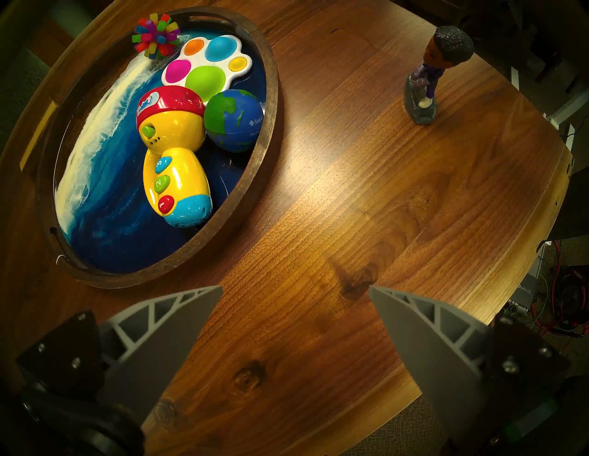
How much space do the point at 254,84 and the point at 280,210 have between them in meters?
0.171

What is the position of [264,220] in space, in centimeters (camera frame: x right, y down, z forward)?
(-3.5, -0.9, 26.2)

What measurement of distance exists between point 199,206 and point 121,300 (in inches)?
7.55

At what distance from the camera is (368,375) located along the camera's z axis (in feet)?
0.744

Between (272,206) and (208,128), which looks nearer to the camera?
(208,128)

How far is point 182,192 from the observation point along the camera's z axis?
8.27 inches

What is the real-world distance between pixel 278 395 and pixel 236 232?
0.194 meters

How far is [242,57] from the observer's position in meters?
0.273

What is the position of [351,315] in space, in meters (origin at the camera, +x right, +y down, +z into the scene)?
(0.063, 0.095, 0.238)

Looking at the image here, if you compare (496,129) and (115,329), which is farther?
(496,129)

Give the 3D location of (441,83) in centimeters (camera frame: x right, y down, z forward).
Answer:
(19.5, -19.3, 25.6)

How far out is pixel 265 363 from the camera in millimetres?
242

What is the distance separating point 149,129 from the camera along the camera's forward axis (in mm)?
203

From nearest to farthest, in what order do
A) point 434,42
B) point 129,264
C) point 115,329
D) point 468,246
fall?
point 115,329, point 434,42, point 468,246, point 129,264

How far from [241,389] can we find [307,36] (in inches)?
18.84

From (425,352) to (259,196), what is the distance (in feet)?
0.736

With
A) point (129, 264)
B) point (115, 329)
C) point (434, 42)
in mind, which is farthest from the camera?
point (129, 264)

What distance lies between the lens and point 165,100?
197 mm

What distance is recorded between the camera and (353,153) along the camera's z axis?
259mm

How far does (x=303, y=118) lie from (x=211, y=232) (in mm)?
179

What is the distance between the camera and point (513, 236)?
0.731 feet

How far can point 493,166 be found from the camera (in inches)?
9.29

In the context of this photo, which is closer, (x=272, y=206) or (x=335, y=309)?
(x=335, y=309)
